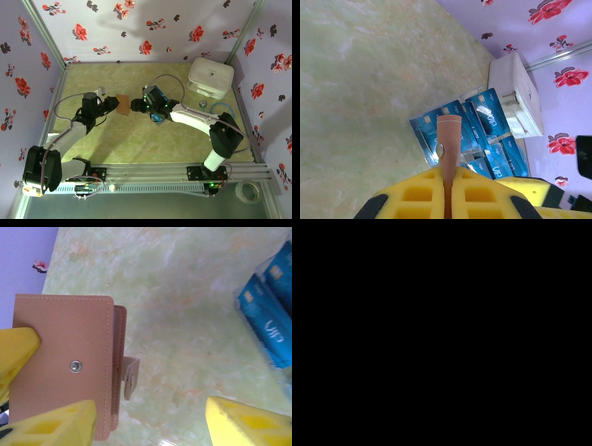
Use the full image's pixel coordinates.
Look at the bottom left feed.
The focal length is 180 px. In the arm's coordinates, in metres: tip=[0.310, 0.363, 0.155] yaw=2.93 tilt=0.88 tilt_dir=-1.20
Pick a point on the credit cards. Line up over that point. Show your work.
Credit cards: at (267, 325)
Where the gripper would land: (218, 393)
Gap right in the image ≈ 0.059 m
Gap up in the image ≈ 0.063 m
Image right, in the arm's axes = (cos(yaw), sin(yaw)) = (cos(2.93), sin(2.93)) = (-0.978, 0.210)
Image up, in the arm's axes = (-sin(yaw), cos(yaw)) = (-0.210, -0.978)
Move = gap right × image right + gap up × image up = 0.059 × (-0.978, 0.210) + 0.063 × (-0.210, -0.978) = (-0.071, -0.049) m
Goal = tip + move = (0.310, 0.363) + (-0.071, -0.049) = (0.239, 0.314) m
Distance to move = √((-0.071)² + (-0.049)²) = 0.086 m
Lined up already (within 0.02 m)? 0.086 ≥ 0.02, so no
